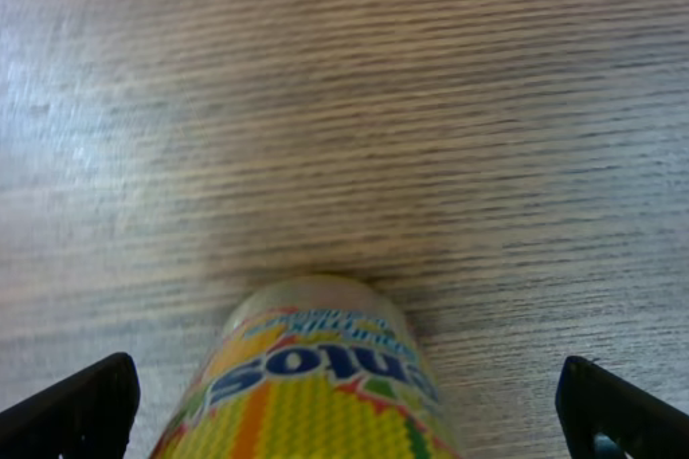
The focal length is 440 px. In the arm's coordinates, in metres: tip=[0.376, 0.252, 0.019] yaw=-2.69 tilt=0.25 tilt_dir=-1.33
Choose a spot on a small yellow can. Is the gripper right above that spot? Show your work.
Small yellow can: at (312, 389)
Where the gripper would land: (342, 319)
Offset right in the image ≈ -0.006 m
Offset up in the image ≈ 0.015 m (measured parallel to the ground, though from here the point appears below the landing spot)
Image right, in the arm's axes = (cos(yaw), sin(yaw)) = (cos(-2.69), sin(-2.69)) = (-0.900, -0.436)
Image up, in the arm's axes = (-sin(yaw), cos(yaw)) = (0.436, -0.900)
Move = offset right × image right + offset up × image up = -0.006 × (-0.900, -0.436) + 0.015 × (0.436, -0.900) = (0.012, -0.011) m
Target = tip + move = (0.376, 0.252) + (0.012, -0.011) = (0.388, 0.241) m
Length of the move = √(0.012² + (-0.011)²) = 0.016 m
Lined up (within 0.02 m)? 0.016 < 0.02, so yes
